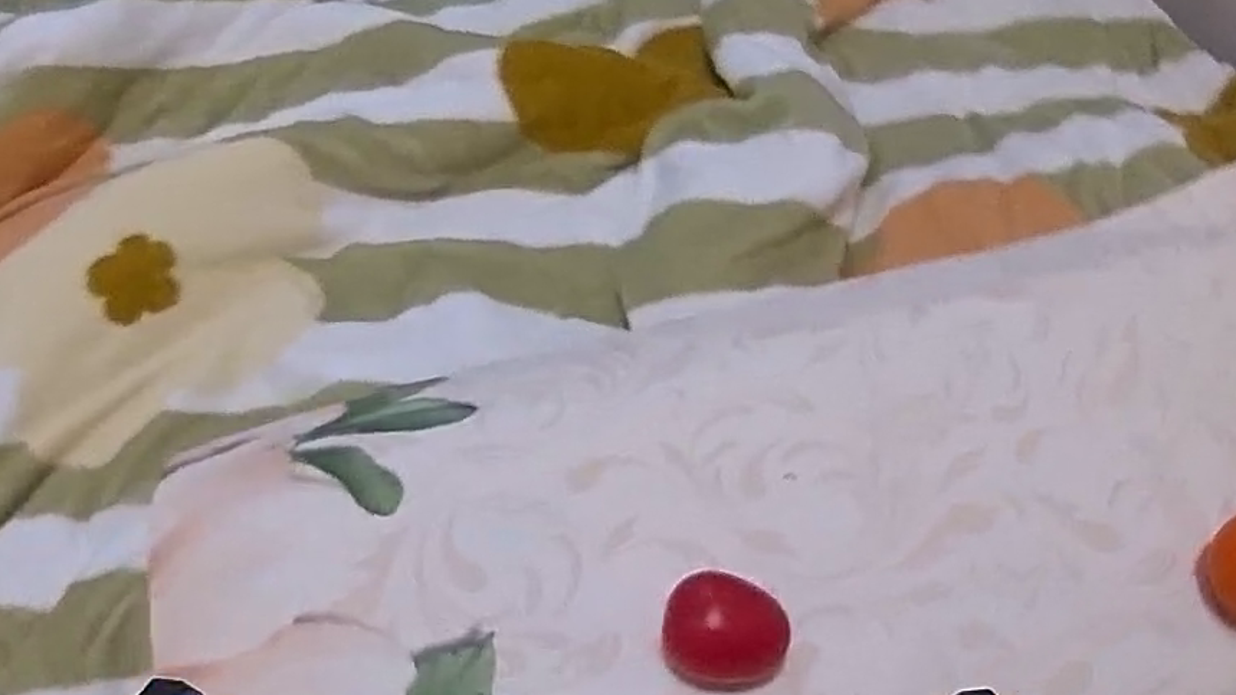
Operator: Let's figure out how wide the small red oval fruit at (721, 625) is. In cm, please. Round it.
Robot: 4 cm.
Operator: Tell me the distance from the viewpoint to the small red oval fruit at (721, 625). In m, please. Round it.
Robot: 0.23 m.
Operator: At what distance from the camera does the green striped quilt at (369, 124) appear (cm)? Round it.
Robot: 62 cm.
